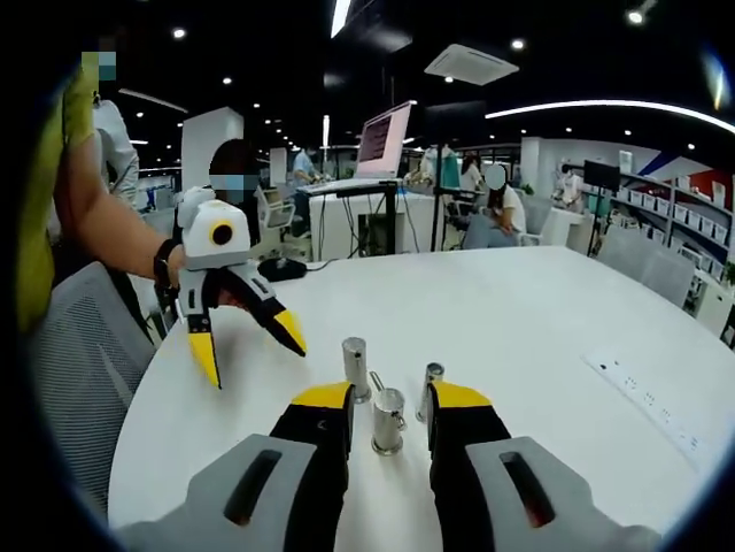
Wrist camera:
Q1. Which has the larger depth value, the spot at column 329, row 128 or the spot at column 291, row 267?
A1. the spot at column 329, row 128

Q2. Check: the spot at column 500, row 139 nearer than 8.9 m to camera? (Y/N)
A2. Y

Q3. what depth is the spot at column 453, row 225 at
(in meters)
A3. 3.21 m

Q4. Could you figure out which of the spot at column 289, row 207 and the spot at column 345, row 154 is farther away?
A4. the spot at column 345, row 154

